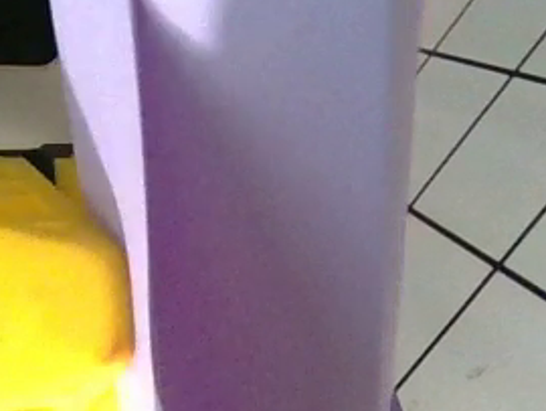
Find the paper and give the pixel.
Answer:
(257,179)

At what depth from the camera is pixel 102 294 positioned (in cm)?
10.3

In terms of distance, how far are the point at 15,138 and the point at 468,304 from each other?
322mm

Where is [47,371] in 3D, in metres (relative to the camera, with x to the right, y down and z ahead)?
(-0.030, 0.022, 0.101)

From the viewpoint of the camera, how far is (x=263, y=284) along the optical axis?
0.310ft

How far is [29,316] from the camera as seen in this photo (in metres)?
0.100

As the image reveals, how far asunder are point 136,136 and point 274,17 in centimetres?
2.0

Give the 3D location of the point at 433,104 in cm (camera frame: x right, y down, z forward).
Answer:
(10.5, -6.6, 56.9)

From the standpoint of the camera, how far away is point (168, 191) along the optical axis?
92 millimetres

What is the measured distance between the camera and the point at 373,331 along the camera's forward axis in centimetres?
9.7

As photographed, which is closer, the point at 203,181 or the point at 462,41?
the point at 203,181

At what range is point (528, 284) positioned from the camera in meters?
0.411

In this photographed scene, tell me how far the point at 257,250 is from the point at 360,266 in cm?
1.2

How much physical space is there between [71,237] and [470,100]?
464 millimetres

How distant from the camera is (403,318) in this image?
18.36 inches

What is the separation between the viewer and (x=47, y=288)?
10.1 cm
